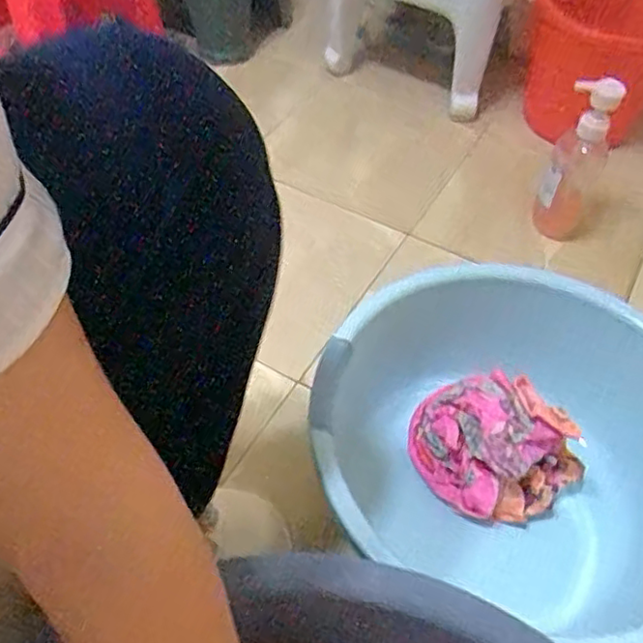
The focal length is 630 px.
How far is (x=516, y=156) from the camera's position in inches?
39.08

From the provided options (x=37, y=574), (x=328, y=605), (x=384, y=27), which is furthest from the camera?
(x=384, y=27)

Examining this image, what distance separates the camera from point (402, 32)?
3.670 ft

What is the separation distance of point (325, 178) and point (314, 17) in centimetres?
29.8

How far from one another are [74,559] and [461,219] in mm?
950

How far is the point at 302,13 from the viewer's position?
1.209 metres

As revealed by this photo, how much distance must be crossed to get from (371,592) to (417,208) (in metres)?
0.858

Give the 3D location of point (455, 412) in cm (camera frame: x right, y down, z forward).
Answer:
(13.2, 8.9, 61.9)

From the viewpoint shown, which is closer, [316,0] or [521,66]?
[521,66]

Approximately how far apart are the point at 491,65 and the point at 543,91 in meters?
0.108

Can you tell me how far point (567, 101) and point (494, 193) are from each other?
199 millimetres

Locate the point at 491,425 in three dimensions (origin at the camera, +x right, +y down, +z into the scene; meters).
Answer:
(0.157, 0.097, 0.584)

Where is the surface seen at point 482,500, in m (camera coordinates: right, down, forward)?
(0.157, 0.175, 0.617)

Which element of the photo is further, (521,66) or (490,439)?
(521,66)

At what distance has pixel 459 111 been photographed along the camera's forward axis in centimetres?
106.4

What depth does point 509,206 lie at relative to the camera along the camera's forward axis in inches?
39.28

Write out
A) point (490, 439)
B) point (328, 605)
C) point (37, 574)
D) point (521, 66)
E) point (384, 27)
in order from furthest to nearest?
point (384, 27), point (521, 66), point (490, 439), point (328, 605), point (37, 574)

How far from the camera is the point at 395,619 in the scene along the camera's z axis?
406 millimetres

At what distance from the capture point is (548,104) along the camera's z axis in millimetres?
1071

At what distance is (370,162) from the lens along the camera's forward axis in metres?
1.179

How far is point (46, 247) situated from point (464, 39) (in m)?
0.958

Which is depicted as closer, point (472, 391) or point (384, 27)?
point (472, 391)

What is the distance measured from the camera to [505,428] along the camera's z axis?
1.888ft
